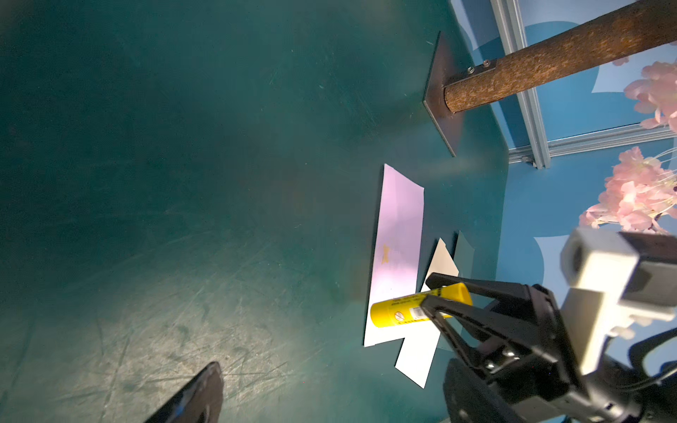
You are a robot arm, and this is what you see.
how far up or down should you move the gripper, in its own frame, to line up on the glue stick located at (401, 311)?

Down by 3 in

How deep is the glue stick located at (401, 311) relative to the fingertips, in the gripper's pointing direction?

4 in

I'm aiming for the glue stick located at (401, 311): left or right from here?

Right

